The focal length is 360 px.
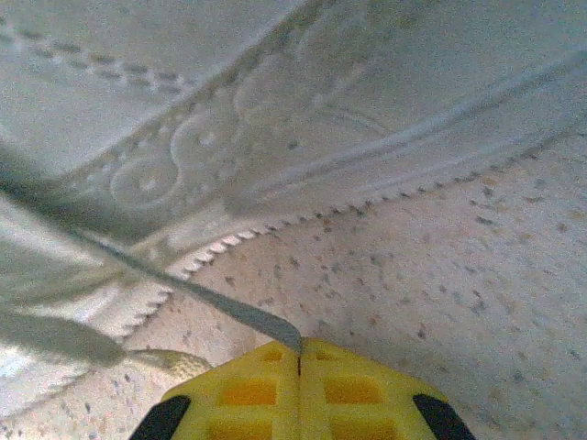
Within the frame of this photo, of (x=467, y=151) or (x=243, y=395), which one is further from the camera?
(x=467, y=151)

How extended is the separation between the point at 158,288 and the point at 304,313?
46mm

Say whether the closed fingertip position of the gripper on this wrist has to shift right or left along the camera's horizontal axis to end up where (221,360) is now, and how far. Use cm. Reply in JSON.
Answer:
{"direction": "left", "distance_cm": 2.3}

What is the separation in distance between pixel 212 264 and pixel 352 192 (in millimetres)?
49

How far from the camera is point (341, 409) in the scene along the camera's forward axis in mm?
60

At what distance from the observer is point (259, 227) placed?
10.9cm

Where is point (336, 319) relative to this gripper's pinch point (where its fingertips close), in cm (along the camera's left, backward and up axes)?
(-1.0, -0.5, 0.8)

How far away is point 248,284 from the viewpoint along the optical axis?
0.108 meters

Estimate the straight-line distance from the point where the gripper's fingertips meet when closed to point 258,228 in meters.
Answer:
0.039

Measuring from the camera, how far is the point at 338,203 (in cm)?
10.6

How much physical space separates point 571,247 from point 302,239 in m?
0.069

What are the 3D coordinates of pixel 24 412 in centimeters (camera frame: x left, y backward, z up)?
(8.8, -11.5, -6.1)

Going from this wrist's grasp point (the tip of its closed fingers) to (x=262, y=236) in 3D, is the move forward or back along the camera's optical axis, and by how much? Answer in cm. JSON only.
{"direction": "forward", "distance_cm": 1.8}

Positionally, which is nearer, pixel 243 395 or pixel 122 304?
pixel 243 395

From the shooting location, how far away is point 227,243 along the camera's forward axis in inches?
4.40

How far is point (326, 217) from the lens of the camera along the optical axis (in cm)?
10.7

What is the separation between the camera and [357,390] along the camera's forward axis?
7.2 centimetres

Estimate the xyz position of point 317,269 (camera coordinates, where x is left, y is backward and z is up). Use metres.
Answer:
(-0.007, -0.103, -0.013)

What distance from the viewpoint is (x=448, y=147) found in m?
0.099

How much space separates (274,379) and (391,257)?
0.154 ft

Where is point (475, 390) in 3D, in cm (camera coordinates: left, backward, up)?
(-4.3, -8.5, -4.0)

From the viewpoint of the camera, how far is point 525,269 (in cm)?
8.9

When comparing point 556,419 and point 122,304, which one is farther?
point 122,304

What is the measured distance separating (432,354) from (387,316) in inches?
0.55

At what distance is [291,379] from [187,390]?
0.019 metres
